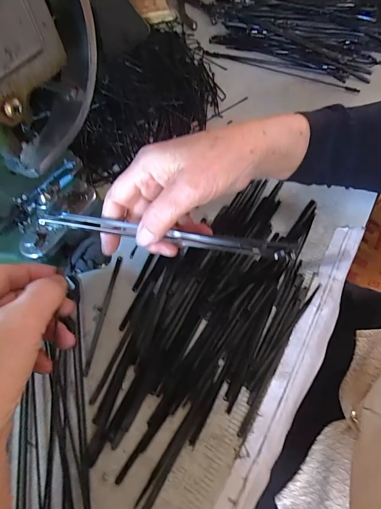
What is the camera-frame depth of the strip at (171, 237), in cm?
24.2
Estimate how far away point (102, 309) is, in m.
0.26
